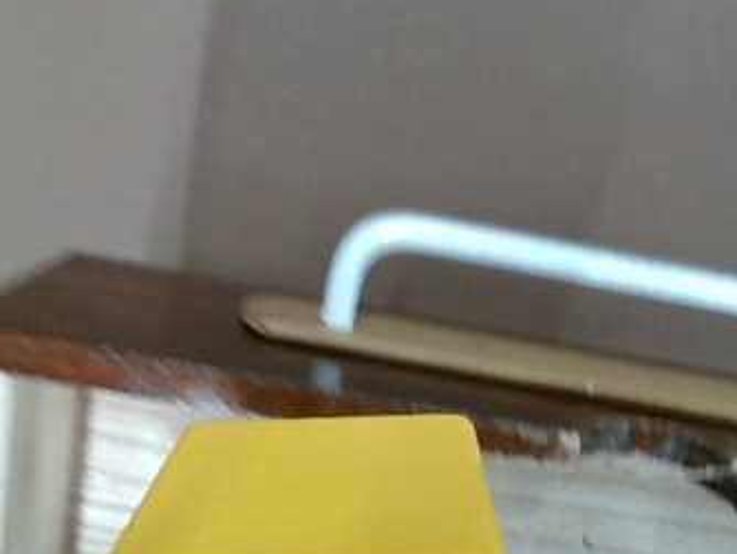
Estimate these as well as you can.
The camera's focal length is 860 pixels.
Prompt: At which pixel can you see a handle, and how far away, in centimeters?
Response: <638, 277>, 21 cm

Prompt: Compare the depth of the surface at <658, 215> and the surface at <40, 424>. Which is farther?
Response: the surface at <658, 215>

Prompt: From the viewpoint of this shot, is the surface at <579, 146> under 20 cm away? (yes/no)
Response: no

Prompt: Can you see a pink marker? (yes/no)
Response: no

